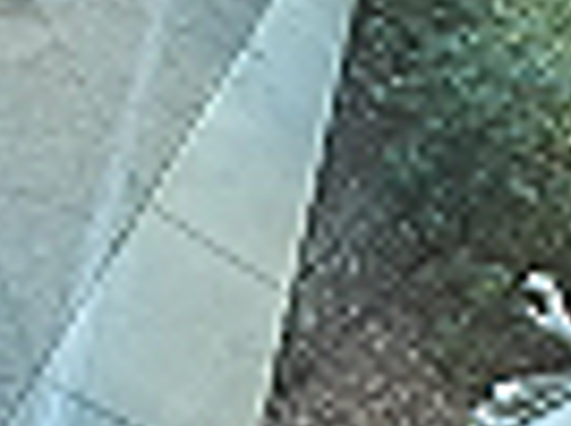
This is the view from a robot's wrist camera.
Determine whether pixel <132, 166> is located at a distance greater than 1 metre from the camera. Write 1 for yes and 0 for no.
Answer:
1
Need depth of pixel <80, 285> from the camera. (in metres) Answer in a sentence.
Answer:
The depth is 1.68 metres.
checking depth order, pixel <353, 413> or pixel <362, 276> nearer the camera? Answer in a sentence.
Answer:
The nearer one is pixel <353, 413>.
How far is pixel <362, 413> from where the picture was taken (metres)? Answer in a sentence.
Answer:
Its depth is about 1.93 metres.
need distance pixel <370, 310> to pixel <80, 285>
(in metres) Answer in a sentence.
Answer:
I'd say 0.84 metres.
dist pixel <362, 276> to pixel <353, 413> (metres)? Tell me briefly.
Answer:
~0.45 metres
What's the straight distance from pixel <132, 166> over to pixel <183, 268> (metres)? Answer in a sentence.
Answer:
The distance is about 0.30 metres.
